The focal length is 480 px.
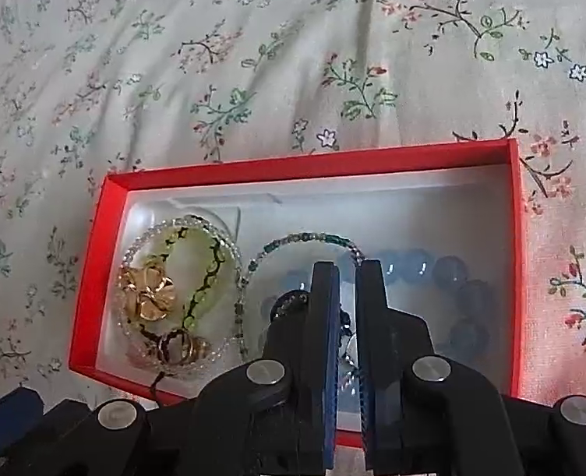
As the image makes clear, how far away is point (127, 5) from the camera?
1.273ft

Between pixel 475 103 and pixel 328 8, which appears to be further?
pixel 328 8

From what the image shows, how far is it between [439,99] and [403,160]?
0.071 m

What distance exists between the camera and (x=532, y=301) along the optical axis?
0.166 m

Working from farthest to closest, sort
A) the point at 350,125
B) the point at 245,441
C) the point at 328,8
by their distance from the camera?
the point at 328,8
the point at 350,125
the point at 245,441

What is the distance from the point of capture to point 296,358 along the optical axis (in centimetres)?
9.2

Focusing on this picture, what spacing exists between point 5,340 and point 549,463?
33.2 centimetres

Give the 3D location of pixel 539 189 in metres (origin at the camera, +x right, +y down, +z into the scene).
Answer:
(0.100, -0.017, 0.177)

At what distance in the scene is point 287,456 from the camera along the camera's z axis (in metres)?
0.075

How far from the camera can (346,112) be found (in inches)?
8.83

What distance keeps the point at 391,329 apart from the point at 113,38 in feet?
1.215

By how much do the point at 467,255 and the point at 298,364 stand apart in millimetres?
77

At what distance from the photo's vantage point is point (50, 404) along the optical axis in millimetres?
256

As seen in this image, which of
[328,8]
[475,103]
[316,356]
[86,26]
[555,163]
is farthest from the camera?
[86,26]

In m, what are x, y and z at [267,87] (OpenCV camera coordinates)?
(-0.015, -0.082, 0.254)

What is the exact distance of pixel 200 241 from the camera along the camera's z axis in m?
0.202

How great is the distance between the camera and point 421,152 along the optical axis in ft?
0.475

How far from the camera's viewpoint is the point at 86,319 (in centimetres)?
20.3

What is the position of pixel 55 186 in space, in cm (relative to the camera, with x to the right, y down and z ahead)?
(-17.1, -3.0, 31.4)

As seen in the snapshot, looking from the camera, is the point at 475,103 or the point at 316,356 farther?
the point at 475,103

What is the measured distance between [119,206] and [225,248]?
0.209 ft

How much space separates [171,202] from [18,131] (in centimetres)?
24.8

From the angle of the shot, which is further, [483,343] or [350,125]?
[350,125]
